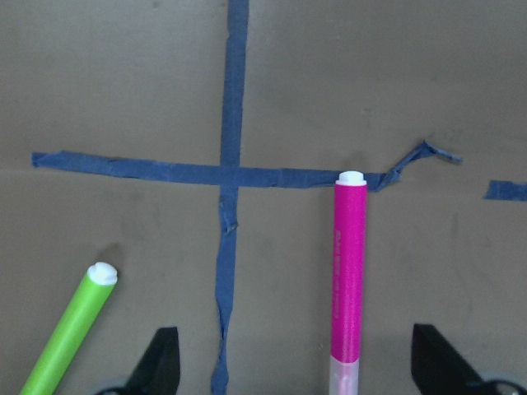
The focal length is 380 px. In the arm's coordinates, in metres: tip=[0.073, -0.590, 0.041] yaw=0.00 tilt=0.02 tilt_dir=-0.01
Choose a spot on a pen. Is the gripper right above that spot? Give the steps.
Pen: at (350, 185)
Spot straight below the gripper: (286, 298)
Gap right in the image: about 0.031 m
Gap up in the image: about 0.062 m
Image right, in the arm's axes = (cos(yaw), sin(yaw)) = (cos(0.00), sin(0.00)) = (1.000, 0.000)
Image up, in the arm's axes = (-sin(yaw), cos(yaw)) = (0.000, 1.000)
Move = gap right * image right + gap up * image up = 0.031 * (1.000, 0.000) + 0.062 * (0.000, 1.000) = (0.031, 0.062) m
Target = tip + move = (0.073, -0.590) + (0.031, 0.062) = (0.104, -0.528) m
Distance to move = sqrt(0.031^2 + 0.062^2) = 0.069 m
Lined up (within 0.02 m)? 0.069 >= 0.02, so no
